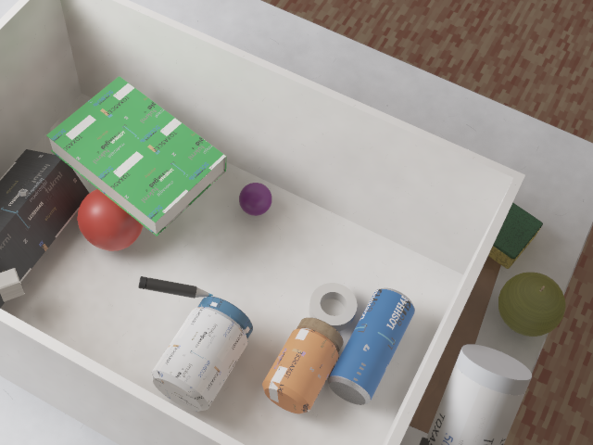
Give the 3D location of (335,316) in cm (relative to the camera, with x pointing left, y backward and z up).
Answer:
(-4.7, -100.5, -11.2)

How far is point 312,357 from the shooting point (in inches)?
36.72

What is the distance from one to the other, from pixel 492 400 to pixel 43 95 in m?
0.687

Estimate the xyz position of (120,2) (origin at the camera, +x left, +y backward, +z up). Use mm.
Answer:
(205, -976, 257)

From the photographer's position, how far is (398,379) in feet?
3.248

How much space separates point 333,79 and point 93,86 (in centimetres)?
34.3

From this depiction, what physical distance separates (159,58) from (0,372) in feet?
1.357

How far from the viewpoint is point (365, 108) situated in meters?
0.919

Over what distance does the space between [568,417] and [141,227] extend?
1212mm

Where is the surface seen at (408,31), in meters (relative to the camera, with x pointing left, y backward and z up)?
(-0.319, -2.418, 0.544)

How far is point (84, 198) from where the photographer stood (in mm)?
1015

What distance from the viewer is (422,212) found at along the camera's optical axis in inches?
39.73

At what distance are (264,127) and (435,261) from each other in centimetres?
27.6

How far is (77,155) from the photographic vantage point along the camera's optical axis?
973 mm

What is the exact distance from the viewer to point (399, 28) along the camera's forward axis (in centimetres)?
242.3

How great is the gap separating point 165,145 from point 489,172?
373mm

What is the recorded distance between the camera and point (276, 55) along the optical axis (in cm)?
124.4

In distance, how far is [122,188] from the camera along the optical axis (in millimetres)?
956
